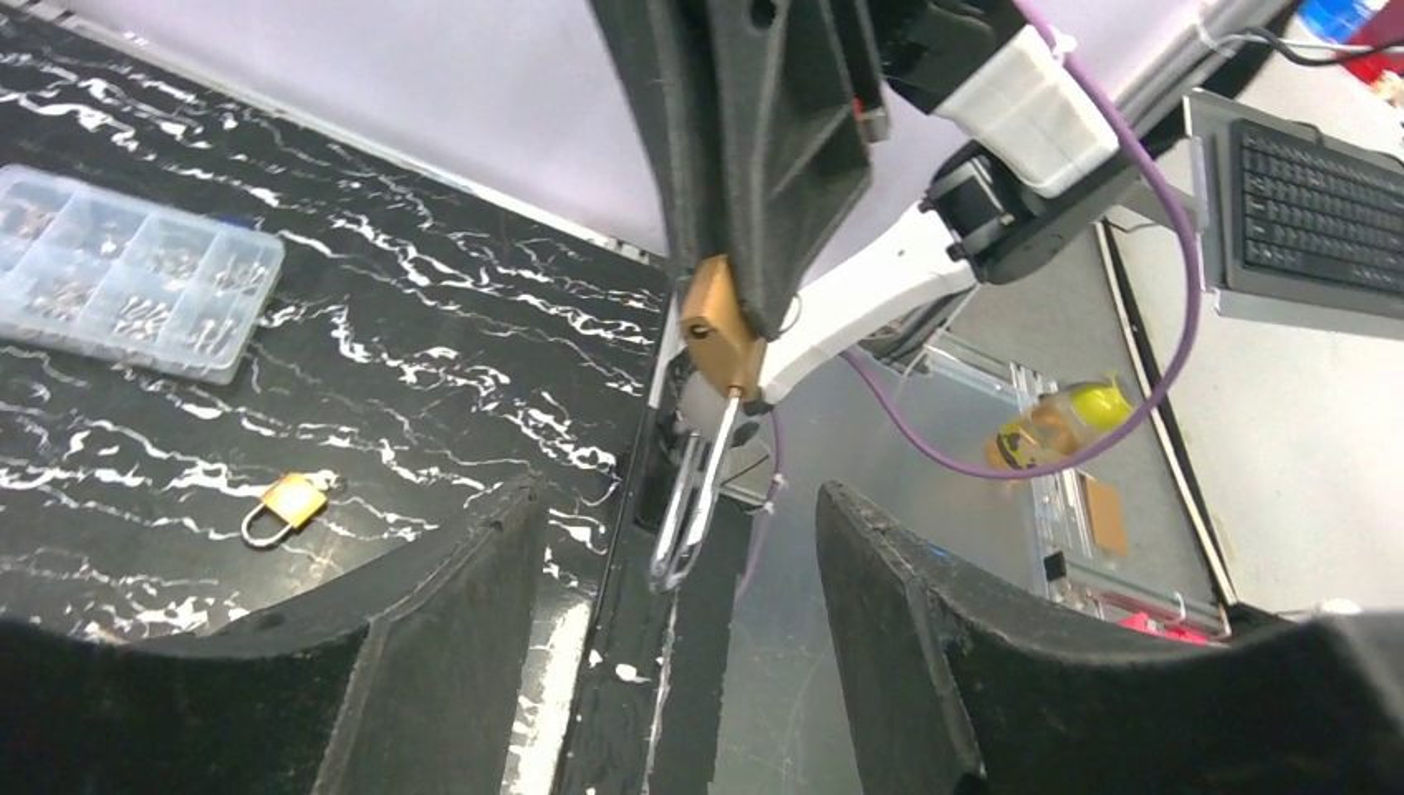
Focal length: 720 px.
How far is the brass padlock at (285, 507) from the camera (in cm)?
50.5
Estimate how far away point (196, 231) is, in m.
0.59
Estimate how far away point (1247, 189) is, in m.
0.60
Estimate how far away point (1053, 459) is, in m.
0.84
